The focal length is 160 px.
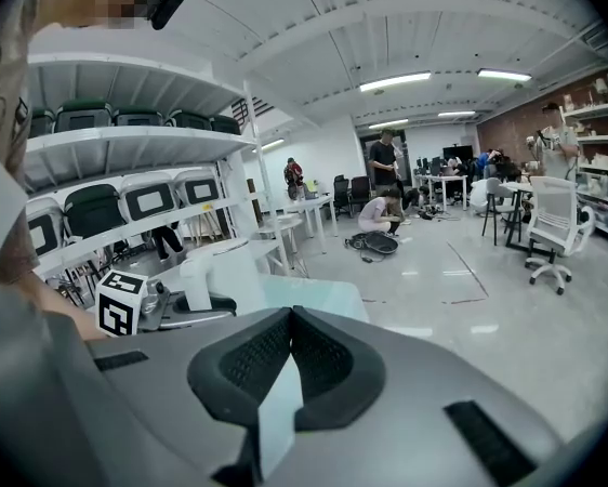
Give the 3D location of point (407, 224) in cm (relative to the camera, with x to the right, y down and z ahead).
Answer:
(194.6, -32.5, 279.6)

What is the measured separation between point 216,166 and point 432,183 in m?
5.46

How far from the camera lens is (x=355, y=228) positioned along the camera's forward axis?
315.7 centimetres

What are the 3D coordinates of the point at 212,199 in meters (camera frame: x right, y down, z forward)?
(-0.625, -0.292, 0.999)

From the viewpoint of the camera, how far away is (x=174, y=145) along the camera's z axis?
695 mm

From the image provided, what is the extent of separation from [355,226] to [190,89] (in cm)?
324.3

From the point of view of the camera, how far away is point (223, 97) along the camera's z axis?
0.93m

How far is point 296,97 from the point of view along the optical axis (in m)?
2.70

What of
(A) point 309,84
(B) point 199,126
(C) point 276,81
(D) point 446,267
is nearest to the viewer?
(B) point 199,126

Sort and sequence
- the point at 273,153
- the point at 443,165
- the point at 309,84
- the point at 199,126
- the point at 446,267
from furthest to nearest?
1. the point at 273,153
2. the point at 443,165
3. the point at 309,84
4. the point at 446,267
5. the point at 199,126

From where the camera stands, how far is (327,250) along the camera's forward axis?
247.3 centimetres

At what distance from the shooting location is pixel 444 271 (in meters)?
1.41

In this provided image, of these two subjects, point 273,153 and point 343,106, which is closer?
point 343,106

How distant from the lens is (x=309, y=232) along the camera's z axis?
316.0 cm

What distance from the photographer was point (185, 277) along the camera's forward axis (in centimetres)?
20.8

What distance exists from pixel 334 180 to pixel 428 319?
154.59 inches

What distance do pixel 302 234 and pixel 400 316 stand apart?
98.15 inches

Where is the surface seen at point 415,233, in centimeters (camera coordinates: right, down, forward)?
(181.4, -13.6, 237.5)

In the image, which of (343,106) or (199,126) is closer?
(199,126)

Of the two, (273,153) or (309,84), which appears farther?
(273,153)

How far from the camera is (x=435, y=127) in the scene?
4.13 metres

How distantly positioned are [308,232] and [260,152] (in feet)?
7.20

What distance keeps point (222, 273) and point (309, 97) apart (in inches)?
160.63
